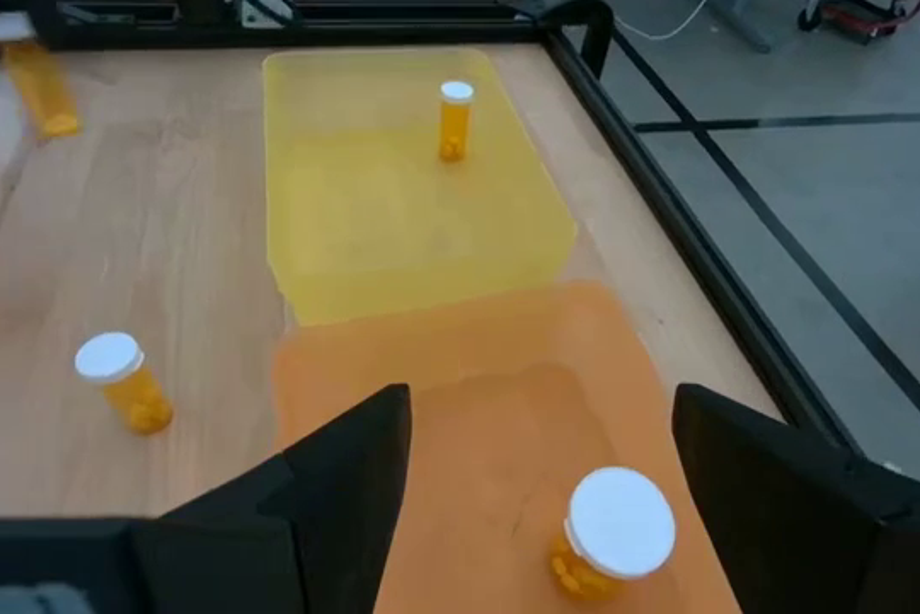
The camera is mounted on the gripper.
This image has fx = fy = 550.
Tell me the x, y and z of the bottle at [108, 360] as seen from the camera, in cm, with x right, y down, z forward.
(-17.8, 2.4, 25.8)

